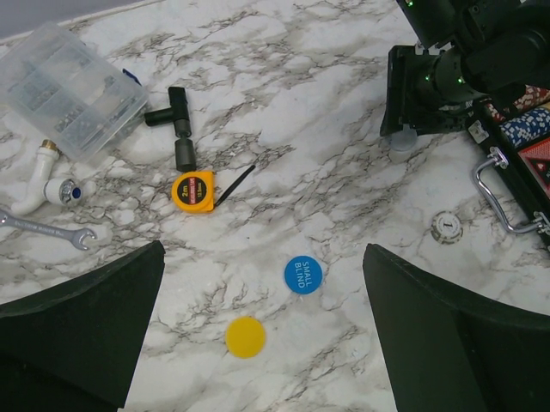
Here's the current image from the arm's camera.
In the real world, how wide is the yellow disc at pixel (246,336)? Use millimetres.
Somewhere near 50 millimetres.
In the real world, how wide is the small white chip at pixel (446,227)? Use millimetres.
Somewhere near 40 millimetres.
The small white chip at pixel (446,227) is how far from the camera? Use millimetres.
The small white chip at pixel (446,227) sits about 459 millimetres away.
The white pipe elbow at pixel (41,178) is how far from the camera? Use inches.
The camera is 17.8 inches from the white pipe elbow at pixel (41,178).
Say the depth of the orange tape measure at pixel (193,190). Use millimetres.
Around 453 millimetres.
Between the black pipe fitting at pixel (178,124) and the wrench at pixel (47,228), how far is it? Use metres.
They're about 0.227 metres apart.
